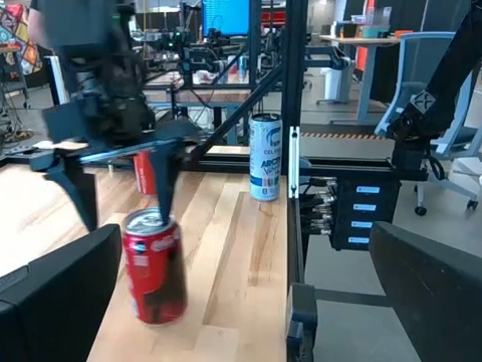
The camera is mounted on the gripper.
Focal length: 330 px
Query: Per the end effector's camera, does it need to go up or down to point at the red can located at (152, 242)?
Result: down
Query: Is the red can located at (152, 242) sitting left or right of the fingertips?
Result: left
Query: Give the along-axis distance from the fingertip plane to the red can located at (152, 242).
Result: 18.9 centimeters
